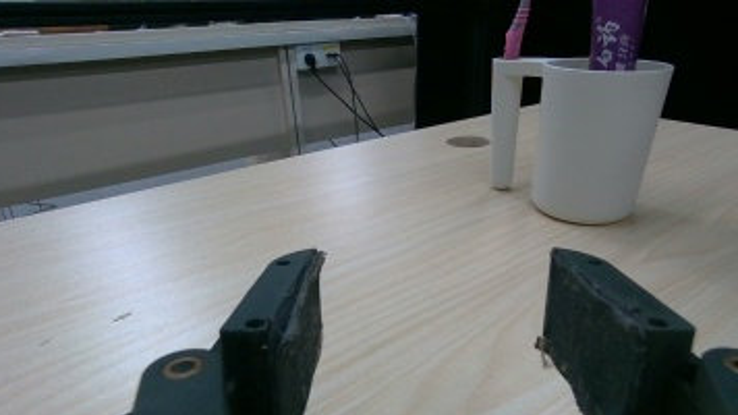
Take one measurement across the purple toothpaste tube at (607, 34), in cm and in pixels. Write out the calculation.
Physical size ≈ 2.7 cm
Endpoints: (591, 33), (639, 36)
Size in the image = √((639 - 591)² + (36 - 33)²) = 48 px
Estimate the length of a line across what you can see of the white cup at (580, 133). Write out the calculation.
Physical size ≈ 11.7 cm
Endpoints: (578, 223), (583, 59)
Size in the image = √((583 - 578)² + (223 - 59)²) = 164 px
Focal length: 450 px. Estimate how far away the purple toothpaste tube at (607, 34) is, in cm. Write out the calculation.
Depth = focal length × physical size / size in the image = 450 × 2.7 / 48 = 25.3 cm
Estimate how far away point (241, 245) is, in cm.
29.4
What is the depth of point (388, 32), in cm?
160.2
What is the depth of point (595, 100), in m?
0.260
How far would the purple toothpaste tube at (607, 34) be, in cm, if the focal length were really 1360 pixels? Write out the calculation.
Depth = focal length × physical size / size in the image = 1360 × 2.7 / 48 = 76.5 cm
